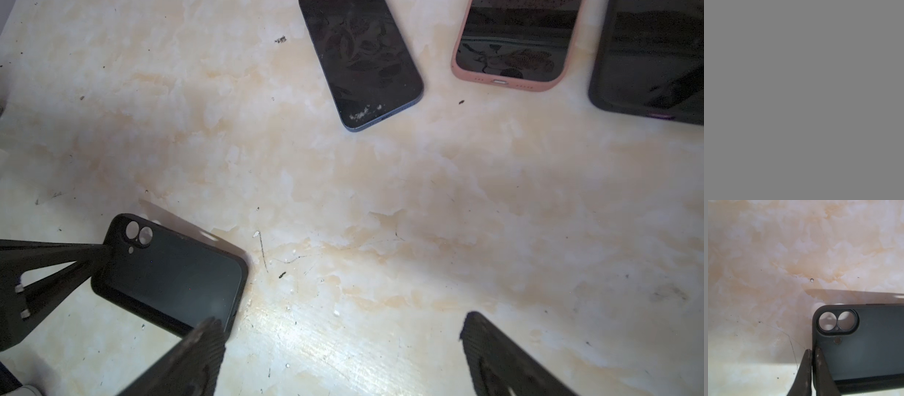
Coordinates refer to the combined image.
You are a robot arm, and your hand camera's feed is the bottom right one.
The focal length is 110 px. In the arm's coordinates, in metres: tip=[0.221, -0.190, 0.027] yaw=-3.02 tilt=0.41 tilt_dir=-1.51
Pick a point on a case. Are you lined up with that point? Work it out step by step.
Case: at (891, 344)
Going straight down, the gripper lands at: (810, 345)
Offset right in the image ≈ 0.079 m
Offset up in the image ≈ 0.003 m
Image right, in the arm's axes = (cos(yaw), sin(yaw)) = (cos(-3.02), sin(-3.02)) = (-0.993, -0.121)
Image up, in the arm's axes = (-sin(yaw), cos(yaw)) = (0.121, -0.993)
Move = offset right × image right + offset up × image up = 0.079 × (-0.993, -0.121) + 0.003 × (0.121, -0.993) = (-0.078, -0.013) m
Goal = tip + move = (0.221, -0.190) + (-0.078, -0.013) = (0.143, -0.203) m
Distance to move = √((-0.078)² + (-0.013)²) = 0.079 m
Lined up (within 0.02 m)? 0.079 ≥ 0.02, so no
